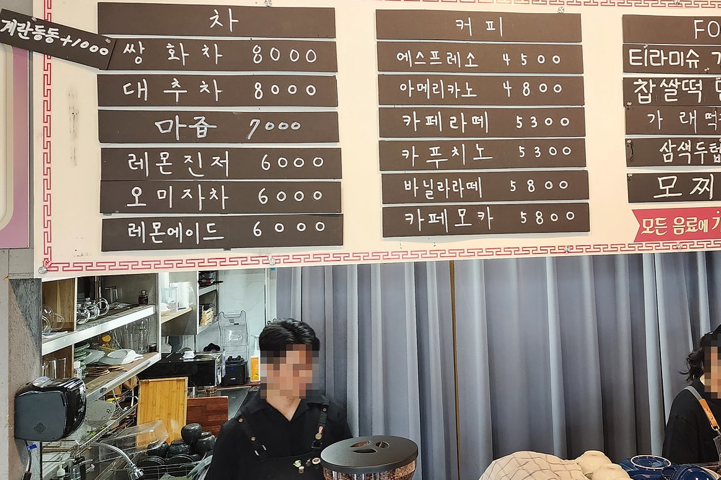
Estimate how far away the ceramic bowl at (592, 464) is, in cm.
152.8
